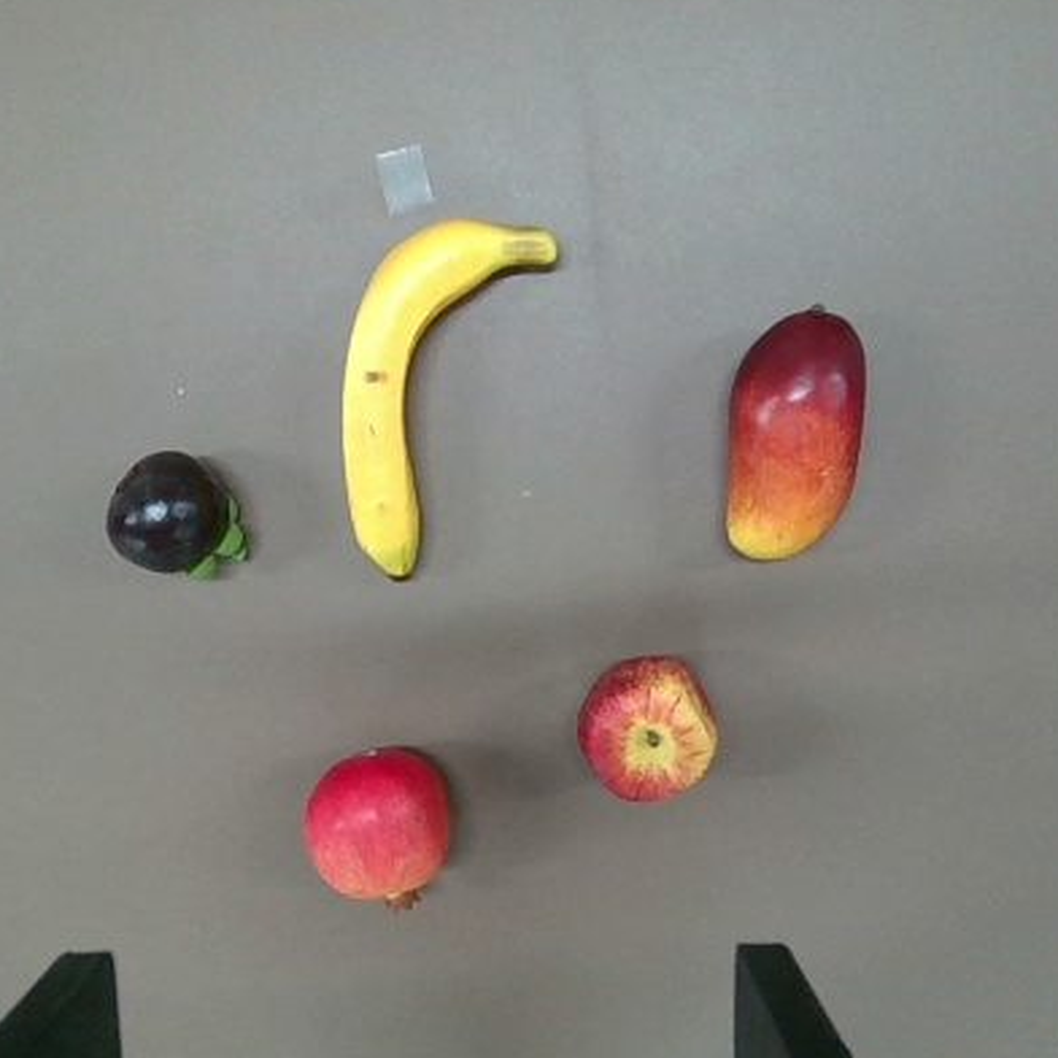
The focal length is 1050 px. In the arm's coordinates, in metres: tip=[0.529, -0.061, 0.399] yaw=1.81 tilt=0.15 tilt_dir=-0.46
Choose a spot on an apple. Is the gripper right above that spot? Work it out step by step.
Apple: pixel (643, 724)
Spot straight below the gripper: (554, 537)
Error right in the picture: about 0.047 m
Error up in the picture: about -0.083 m
Picture right, in the arm's axes = (cos(yaw), sin(yaw)) = (cos(1.81), sin(1.81)) = (-0.237, 0.972)
Picture up, in the arm's axes = (-sin(yaw), cos(yaw)) = (-0.972, -0.237)
Move = error right * picture right + error up * picture up = 0.047 * (-0.237, 0.972) + (-0.083) * (-0.972, -0.237) = (0.070, 0.065) m
Target = tip + move = (0.529, -0.061) + (0.070, 0.065) = (0.599, 0.004) m
Distance to move = sqrt(0.070^2 + 0.065^2) = 0.096 m
Lined up (within 0.02 m)? 0.096 >= 0.02, so no
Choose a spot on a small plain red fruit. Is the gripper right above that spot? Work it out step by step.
Small plain red fruit: pixel (379, 805)
Spot straight below the gripper: (554, 537)
Error right in the picture: about -0.087 m
Error up in the picture: about -0.128 m
Picture right, in the arm's axes = (cos(yaw), sin(yaw)) = (cos(1.81), sin(1.81)) = (-0.237, 0.972)
Picture up, in the arm's axes = (-sin(yaw), cos(yaw)) = (-0.972, -0.237)
Move = error right * picture right + error up * picture up = -0.087 * (-0.237, 0.972) + (-0.128) * (-0.972, -0.237) = (0.145, -0.054) m
Target = tip + move = (0.529, -0.061) + (0.145, -0.054) = (0.674, -0.115) m
Distance to move = sqrt(0.145^2 + (-0.054)^2) = 0.155 m
Lined up (within 0.02 m)? 0.155 >= 0.02, so no
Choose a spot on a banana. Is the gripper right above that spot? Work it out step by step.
Banana: pixel (446, 260)
Spot straight below the gripper: (554, 537)
Error right in the picture: about -0.050 m
Error up in the picture: about 0.142 m
Picture right, in the arm's axes = (cos(yaw), sin(yaw)) = (cos(1.81), sin(1.81)) = (-0.237, 0.972)
Picture up, in the arm's axes = (-sin(yaw), cos(yaw)) = (-0.972, -0.237)
Move = error right * picture right + error up * picture up = -0.050 * (-0.237, 0.972) + 0.142 * (-0.972, -0.237) = (-0.126, -0.082) m
Target = tip + move = (0.529, -0.061) + (-0.126, -0.082) = (0.403, -0.143) m
Distance to move = sqrt((-0.126)^2 + (-0.082)^2) = 0.150 m
Lined up (within 0.02 m)? 0.150 >= 0.02, so no
